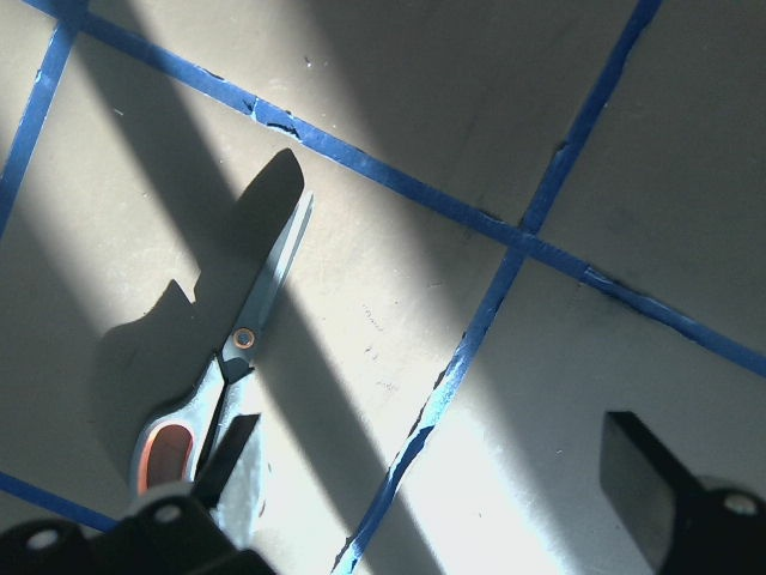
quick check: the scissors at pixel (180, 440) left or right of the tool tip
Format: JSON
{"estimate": "left"}
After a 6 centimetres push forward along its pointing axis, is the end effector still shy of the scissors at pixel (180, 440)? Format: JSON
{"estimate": true}
